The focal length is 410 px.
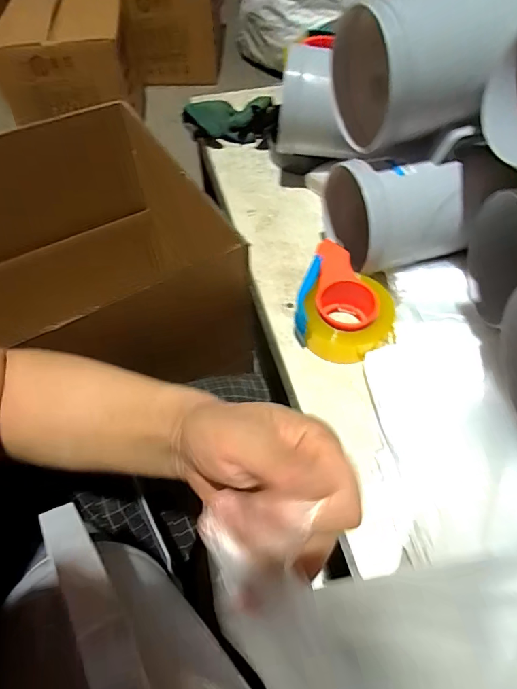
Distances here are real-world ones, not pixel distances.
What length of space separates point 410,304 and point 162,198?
2.303 feet

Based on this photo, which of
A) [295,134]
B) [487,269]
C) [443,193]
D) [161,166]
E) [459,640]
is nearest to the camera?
[459,640]

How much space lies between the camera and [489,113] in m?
0.456

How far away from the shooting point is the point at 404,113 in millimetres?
475

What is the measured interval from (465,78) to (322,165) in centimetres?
30.7

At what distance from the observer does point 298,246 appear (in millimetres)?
682

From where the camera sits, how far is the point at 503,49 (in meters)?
0.440

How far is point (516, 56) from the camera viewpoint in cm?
44.5

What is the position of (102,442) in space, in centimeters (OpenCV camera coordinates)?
(-11.0, 6.9, 29.1)

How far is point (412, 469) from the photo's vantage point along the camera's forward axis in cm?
45.2

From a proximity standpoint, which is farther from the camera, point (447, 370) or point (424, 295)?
point (424, 295)

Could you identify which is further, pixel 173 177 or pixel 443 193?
pixel 173 177

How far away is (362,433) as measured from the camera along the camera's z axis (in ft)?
1.623

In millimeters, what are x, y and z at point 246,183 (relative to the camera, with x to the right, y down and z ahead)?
(-23, -312, 801)

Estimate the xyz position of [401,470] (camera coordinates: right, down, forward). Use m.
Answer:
(0.157, 0.139, 0.456)

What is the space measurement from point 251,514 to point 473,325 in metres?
0.458

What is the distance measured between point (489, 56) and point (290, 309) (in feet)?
1.204

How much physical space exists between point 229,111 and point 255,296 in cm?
46.4

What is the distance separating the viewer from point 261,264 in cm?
67.7

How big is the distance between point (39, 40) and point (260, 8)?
1.176m

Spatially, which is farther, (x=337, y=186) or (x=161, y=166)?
(x=161, y=166)

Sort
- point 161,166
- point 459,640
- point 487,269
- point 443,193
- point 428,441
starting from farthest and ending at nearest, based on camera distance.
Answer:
point 161,166 → point 487,269 → point 443,193 → point 428,441 → point 459,640

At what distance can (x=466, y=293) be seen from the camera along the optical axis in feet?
1.848
